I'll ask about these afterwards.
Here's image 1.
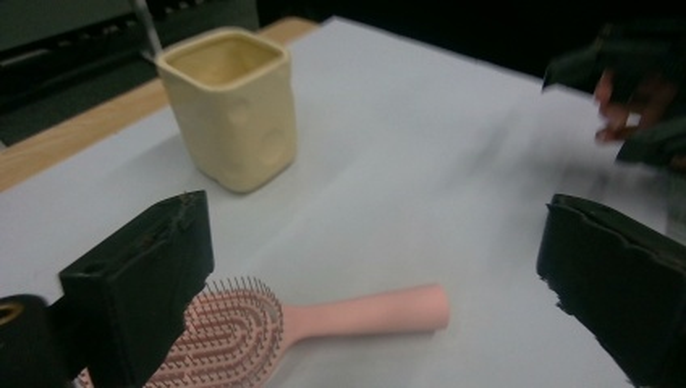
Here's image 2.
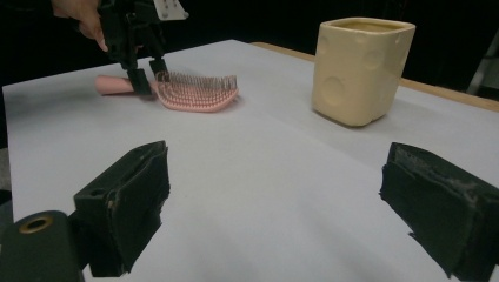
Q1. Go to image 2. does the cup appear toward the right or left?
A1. right

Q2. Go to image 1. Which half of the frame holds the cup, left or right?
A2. left

